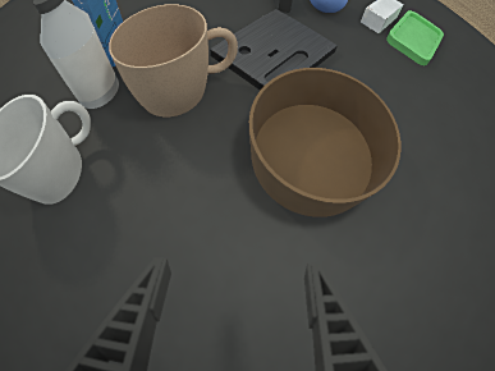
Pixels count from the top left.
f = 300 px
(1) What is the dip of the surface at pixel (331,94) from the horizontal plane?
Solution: 86 degrees
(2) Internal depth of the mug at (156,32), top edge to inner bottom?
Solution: 88 mm
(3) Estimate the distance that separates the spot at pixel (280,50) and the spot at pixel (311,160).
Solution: 155 mm
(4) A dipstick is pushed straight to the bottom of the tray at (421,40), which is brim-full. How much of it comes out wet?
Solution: 8 mm
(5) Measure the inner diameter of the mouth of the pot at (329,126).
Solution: 139 mm
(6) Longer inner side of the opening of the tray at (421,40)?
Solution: 112 mm
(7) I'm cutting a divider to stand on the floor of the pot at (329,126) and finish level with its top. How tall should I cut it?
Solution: 56 mm
